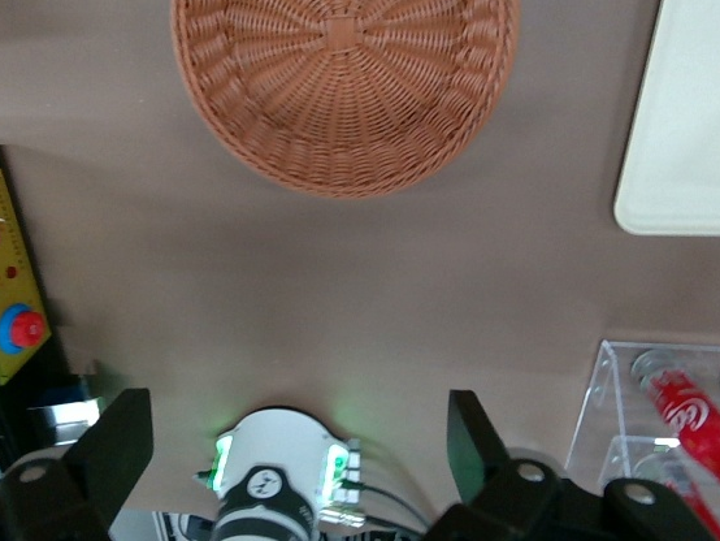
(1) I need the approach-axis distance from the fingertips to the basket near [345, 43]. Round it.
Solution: Roughly 13 inches ahead of the tips.
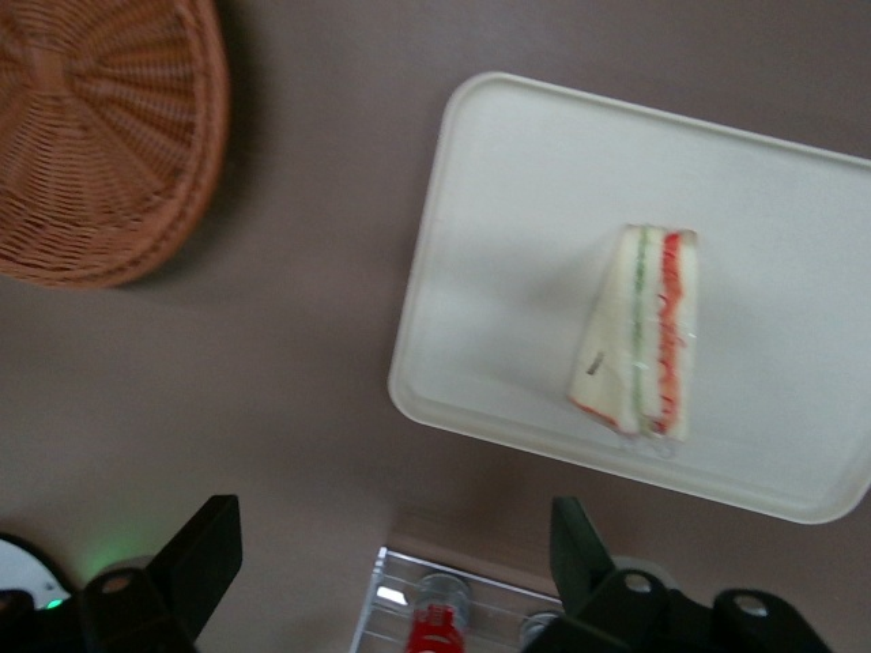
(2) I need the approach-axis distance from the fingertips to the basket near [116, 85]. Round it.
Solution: Roughly 9 inches ahead of the tips.
